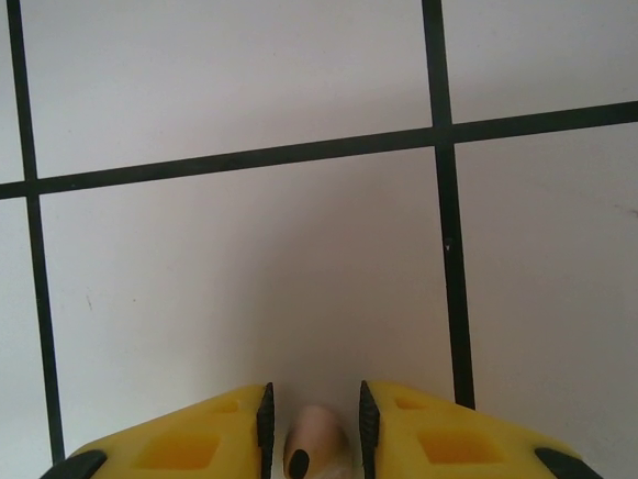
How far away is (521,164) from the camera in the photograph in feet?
0.288

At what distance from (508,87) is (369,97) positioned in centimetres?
2.8

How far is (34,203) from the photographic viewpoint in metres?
0.107

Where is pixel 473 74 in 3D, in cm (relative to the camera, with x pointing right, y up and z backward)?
(3.2, 3.4, -8.9)

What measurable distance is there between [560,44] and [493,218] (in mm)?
36

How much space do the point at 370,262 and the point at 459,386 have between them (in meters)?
0.032

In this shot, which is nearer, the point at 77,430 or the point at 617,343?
the point at 617,343

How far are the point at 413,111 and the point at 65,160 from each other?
0.084m

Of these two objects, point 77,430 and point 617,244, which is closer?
point 617,244

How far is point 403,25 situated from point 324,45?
17 mm

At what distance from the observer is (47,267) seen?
0.107 m

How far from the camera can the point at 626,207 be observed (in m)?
0.085

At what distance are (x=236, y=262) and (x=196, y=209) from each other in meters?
0.016

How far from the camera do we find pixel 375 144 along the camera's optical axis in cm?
9.3

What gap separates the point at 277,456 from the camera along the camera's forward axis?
0.320ft

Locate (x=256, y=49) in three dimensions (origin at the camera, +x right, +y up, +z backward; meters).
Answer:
(-0.014, 0.042, -0.097)

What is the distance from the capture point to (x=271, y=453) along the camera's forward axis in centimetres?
9.2

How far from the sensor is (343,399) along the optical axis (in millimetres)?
95

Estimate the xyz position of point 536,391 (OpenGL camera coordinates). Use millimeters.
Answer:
(44, -31, -88)

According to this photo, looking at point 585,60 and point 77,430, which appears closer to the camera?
point 585,60

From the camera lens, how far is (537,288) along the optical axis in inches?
3.45
